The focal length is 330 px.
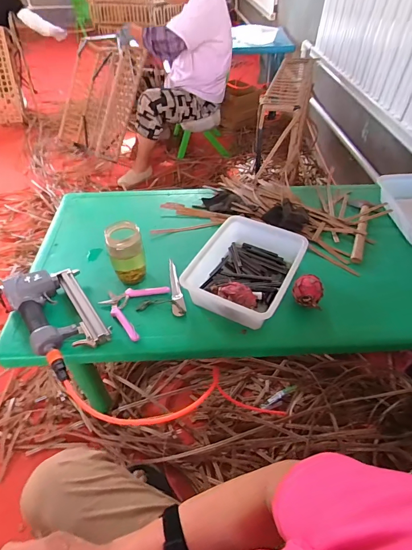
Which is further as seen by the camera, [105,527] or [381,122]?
[381,122]

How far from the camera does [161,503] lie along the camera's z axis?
500 mm

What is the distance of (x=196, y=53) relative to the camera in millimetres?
1819

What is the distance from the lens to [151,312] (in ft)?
2.407

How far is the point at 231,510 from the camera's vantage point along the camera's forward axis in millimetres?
377

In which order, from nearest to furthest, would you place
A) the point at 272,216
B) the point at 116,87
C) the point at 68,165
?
1. the point at 272,216
2. the point at 116,87
3. the point at 68,165

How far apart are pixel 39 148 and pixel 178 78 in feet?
3.615

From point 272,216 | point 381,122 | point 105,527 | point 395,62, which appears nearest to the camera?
point 105,527

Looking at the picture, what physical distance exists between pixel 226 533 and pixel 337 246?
2.469ft

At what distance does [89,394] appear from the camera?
0.972 meters

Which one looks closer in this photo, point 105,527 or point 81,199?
point 105,527

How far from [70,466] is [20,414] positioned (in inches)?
26.54

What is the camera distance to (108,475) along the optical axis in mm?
514

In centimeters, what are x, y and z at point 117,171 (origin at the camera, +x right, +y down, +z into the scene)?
(-55.5, -64.8, 209.8)

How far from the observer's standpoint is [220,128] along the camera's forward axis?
2.652 metres

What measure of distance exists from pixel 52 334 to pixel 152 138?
156.7cm

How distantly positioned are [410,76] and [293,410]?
1.320 m

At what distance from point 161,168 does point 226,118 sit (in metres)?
0.787

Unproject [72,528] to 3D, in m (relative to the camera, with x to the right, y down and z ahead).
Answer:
(-0.181, 0.344, 0.454)

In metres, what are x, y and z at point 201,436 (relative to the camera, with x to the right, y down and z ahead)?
(-0.013, 0.490, 1.015)

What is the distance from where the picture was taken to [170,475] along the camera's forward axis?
3.045 feet

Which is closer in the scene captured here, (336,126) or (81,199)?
(81,199)

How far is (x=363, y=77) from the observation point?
1653mm
